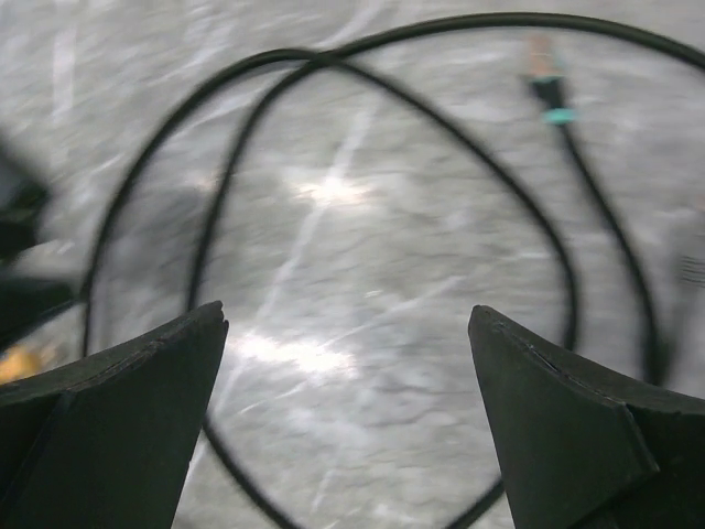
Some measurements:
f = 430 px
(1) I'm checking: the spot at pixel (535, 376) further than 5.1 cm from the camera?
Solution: yes
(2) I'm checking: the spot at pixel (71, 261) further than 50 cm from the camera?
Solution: no
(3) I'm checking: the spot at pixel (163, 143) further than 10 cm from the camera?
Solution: yes
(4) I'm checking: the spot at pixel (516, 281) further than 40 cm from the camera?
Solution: no
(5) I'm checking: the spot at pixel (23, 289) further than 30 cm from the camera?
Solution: no
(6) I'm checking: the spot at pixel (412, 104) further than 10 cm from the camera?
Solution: yes
